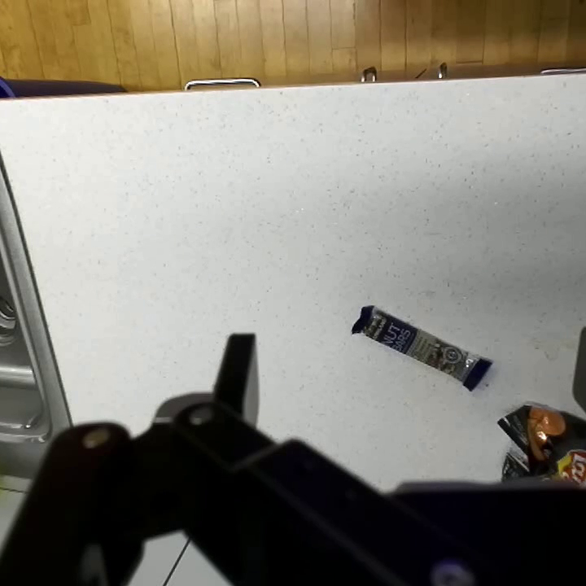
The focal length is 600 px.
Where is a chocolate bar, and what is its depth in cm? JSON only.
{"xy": [426, 350], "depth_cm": 72.0}
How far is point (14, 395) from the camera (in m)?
1.044
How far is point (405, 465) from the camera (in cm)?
79.1
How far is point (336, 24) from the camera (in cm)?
158.3
